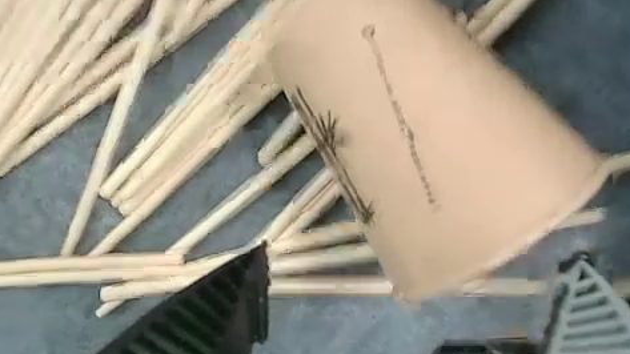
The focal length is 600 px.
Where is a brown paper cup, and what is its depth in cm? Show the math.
Pixel: (457, 168)
Edges: (338, 181), (498, 63)
Size in pixels = √((498 − 338)² + (181 − 63)²) = 199 px
Actual size ≈ 5.7 cm
Distance = focal length × actual size ÷ size in pixels = 600 × 5.7 ÷ 199 = 17.2 cm
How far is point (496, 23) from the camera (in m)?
0.211
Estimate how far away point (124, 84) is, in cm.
25.0
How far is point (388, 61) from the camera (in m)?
0.165
